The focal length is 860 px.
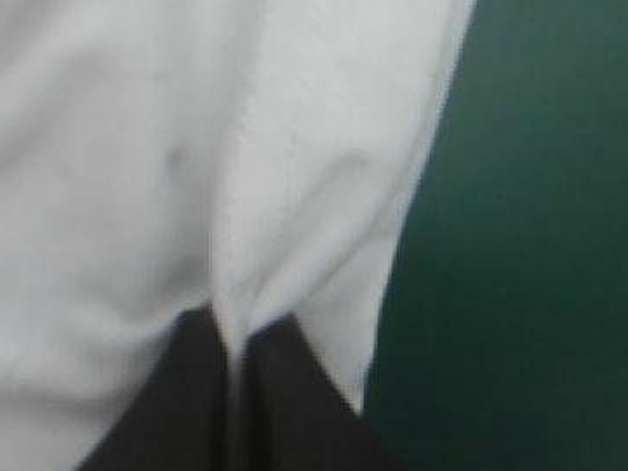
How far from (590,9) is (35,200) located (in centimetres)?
7.9

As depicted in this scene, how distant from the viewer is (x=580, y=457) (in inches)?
5.24

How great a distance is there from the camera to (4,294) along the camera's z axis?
12.0cm

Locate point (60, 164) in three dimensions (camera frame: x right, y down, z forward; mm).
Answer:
(-36, -10, 119)

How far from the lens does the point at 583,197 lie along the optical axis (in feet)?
0.396

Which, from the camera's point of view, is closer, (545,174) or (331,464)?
(331,464)

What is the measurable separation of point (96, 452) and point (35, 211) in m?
0.048

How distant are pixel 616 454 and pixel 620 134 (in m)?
0.047

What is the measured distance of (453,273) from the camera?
12.2cm

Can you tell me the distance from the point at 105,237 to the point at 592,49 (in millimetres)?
70

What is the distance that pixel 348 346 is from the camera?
12.3cm

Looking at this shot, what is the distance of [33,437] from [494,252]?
70 mm

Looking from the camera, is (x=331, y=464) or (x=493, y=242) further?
(x=493, y=242)

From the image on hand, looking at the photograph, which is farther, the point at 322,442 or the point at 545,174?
the point at 545,174

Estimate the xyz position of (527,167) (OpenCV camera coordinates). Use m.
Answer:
(0.029, -0.009, 0.119)

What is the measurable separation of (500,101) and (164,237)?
4.9 centimetres

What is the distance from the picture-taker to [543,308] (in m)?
0.125

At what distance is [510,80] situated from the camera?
115 millimetres

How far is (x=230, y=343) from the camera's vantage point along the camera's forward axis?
0.351 ft

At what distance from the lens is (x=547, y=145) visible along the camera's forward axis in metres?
0.118

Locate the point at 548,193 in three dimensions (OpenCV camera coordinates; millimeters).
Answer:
(31, -6, 120)
